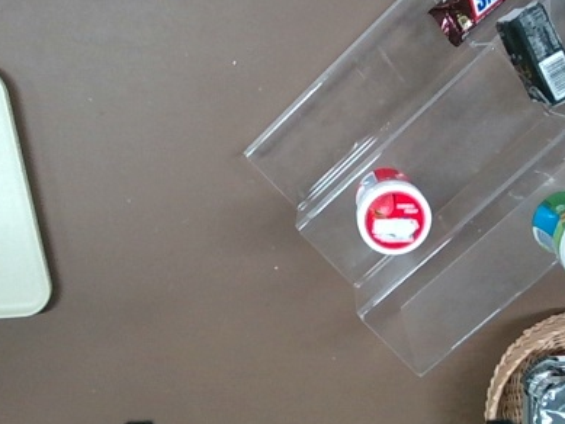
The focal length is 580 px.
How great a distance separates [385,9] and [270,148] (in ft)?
0.56

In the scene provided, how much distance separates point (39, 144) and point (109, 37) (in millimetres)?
127

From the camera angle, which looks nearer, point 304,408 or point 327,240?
point 327,240

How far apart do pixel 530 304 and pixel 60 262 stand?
0.50 meters

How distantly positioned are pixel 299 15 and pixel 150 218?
25.1 cm

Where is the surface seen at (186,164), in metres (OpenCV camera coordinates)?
(-0.094, -0.047, 0.592)

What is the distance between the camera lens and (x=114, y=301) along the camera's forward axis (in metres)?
0.64

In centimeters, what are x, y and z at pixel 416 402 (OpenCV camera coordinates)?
(15.1, 21.8, 63.7)

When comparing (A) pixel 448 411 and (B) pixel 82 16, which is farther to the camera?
(A) pixel 448 411

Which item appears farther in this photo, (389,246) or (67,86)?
(67,86)

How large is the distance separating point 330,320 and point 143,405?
23.4 cm

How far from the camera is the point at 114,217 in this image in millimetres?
615

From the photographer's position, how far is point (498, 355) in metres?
0.62

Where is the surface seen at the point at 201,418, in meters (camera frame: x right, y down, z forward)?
(-0.090, 0.234, 0.664)

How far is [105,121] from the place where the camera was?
1.929 feet

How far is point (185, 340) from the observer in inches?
25.27

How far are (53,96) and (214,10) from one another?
175mm

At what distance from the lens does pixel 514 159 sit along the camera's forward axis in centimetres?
55.5

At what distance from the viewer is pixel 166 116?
0.58 m

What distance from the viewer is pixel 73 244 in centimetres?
62.6

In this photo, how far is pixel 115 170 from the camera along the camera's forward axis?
1.970ft

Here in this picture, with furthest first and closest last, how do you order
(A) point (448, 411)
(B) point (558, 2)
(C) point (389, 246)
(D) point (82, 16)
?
(A) point (448, 411) > (D) point (82, 16) > (B) point (558, 2) > (C) point (389, 246)

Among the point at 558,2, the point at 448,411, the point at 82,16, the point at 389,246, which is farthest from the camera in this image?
the point at 448,411
